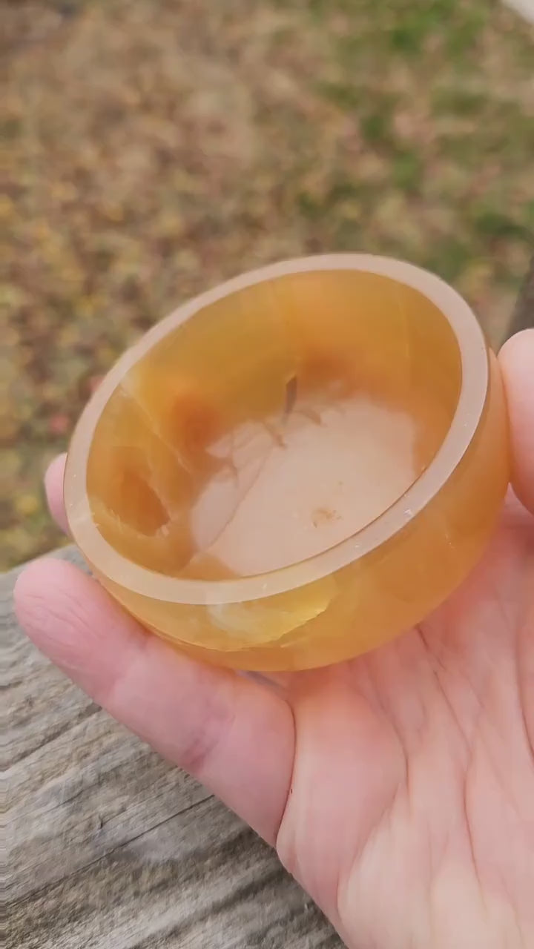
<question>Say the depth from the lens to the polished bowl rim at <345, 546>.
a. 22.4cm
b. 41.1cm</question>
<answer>a. 22.4cm</answer>
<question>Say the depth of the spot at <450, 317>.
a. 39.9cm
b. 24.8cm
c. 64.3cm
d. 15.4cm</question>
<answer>b. 24.8cm</answer>
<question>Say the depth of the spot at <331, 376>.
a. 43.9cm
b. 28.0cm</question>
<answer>b. 28.0cm</answer>
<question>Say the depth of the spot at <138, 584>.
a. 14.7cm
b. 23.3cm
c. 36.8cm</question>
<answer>b. 23.3cm</answer>
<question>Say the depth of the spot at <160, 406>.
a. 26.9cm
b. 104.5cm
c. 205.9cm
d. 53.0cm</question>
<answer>a. 26.9cm</answer>
